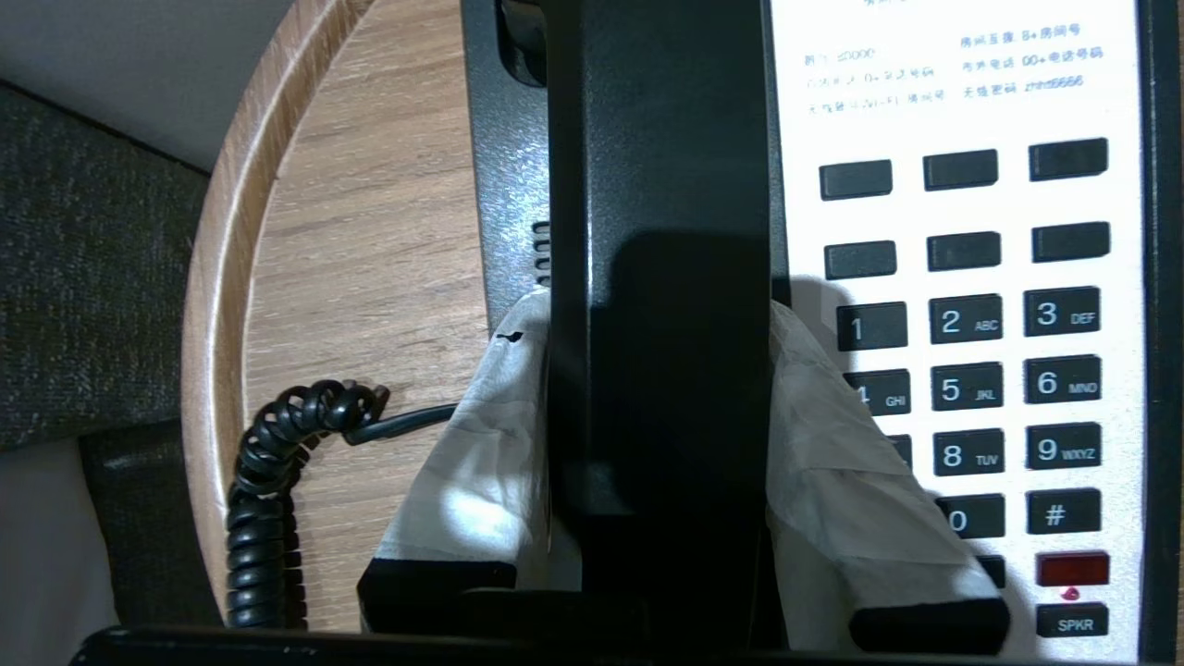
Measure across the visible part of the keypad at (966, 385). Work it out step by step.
True size ≈ 1.8 cm
Opposite edges: (932, 388), (1001, 384)
Size in pixels = √((1001 − 932)² + (388 − 384)²) = 69 px
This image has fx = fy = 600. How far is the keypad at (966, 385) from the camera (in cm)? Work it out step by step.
Depth = focal length × true size / size in pixels = 600 × 1.8 / 69 = 15.7 cm
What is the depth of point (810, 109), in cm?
15.3
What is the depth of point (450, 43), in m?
0.195
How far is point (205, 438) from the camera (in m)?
0.184
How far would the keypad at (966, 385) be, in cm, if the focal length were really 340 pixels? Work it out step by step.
Depth = focal length × true size / size in pixels = 340 × 1.8 / 69 = 8.9 cm
